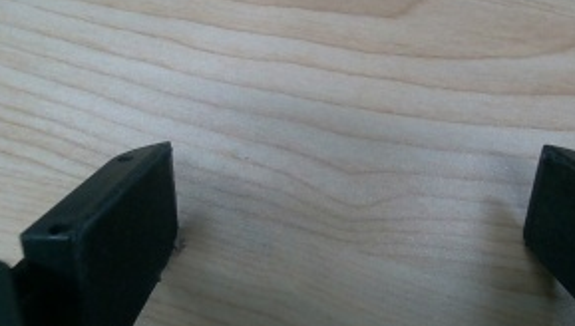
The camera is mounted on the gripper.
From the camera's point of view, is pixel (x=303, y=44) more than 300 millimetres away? No
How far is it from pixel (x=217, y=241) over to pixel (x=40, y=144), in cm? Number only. 6
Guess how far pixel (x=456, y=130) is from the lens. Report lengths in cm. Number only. 11
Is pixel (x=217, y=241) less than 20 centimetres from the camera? Yes
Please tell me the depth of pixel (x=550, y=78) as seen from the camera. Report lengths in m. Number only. 0.12
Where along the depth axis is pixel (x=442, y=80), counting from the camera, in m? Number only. 0.12
